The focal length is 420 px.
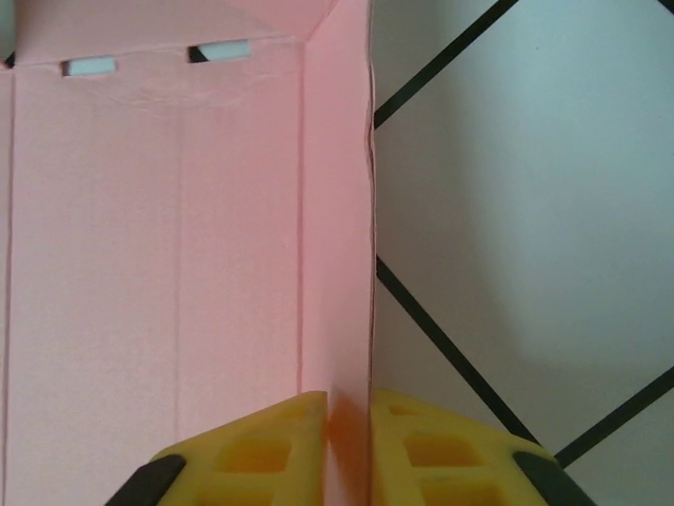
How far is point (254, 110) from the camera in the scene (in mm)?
119

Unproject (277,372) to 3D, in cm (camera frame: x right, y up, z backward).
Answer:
(-1.7, -3.2, -11.6)

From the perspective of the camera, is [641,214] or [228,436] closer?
[228,436]

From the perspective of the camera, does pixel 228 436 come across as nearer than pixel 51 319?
Yes

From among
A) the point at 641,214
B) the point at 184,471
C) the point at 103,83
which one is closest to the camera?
the point at 184,471

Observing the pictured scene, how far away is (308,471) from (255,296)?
0.07 meters

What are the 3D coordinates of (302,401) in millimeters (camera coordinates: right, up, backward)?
(-7, -29, -83)

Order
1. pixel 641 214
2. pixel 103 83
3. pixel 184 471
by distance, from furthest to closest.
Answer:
pixel 103 83 > pixel 641 214 > pixel 184 471

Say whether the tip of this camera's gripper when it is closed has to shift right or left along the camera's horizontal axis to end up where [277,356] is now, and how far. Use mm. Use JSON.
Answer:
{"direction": "left", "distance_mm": 19}

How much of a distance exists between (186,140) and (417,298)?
0.08 metres

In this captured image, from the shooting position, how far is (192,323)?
0.402 ft

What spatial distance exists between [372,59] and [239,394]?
103mm

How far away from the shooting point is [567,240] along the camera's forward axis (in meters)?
0.11

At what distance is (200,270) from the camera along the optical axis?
122mm

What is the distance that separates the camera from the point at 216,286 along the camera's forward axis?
0.397 feet

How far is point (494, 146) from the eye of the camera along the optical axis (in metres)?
0.11

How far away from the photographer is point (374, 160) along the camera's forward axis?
116 mm

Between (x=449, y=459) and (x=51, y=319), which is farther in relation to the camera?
(x=51, y=319)

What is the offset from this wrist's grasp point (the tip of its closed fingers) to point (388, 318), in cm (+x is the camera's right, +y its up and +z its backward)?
(1.2, 1.7, -2.2)

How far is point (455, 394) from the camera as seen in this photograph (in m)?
0.11

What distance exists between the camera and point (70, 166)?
0.424 ft

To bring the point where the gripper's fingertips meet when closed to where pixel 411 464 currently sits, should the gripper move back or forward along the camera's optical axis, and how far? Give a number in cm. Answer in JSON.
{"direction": "back", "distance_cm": 3.2}

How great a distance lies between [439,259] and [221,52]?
8.7 cm

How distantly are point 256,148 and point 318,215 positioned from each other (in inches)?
1.10

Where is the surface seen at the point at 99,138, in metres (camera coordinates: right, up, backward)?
(-0.073, 0.037, -0.127)

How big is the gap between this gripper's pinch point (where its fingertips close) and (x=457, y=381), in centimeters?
3.6
